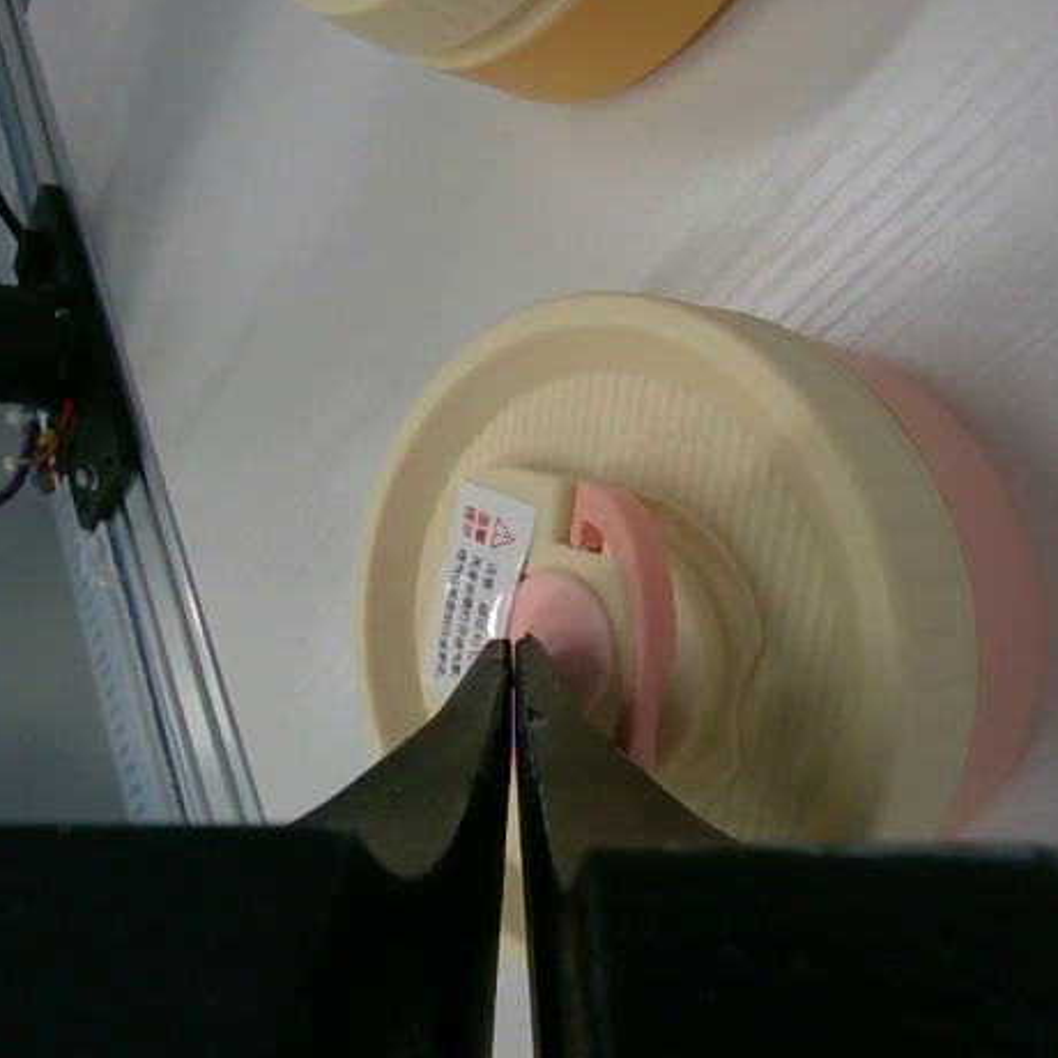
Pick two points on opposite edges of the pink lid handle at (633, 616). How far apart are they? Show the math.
Actual span ≈ 3.6 cm
Edges: (605, 488), (657, 721)
Span in the image = √((657 - 605)² + (721 - 488)²) = 239 px
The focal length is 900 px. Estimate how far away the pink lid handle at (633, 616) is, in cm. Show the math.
Depth = focal length × actual span / span in the image = 900 × 3.6 / 239 = 13.6 cm
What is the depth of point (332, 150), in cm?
31.0
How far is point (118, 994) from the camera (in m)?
0.03
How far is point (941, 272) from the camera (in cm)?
16.4
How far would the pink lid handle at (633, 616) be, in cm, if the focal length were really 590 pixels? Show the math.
Depth = focal length × actual span / span in the image = 590 × 3.6 / 239 = 8.9 cm
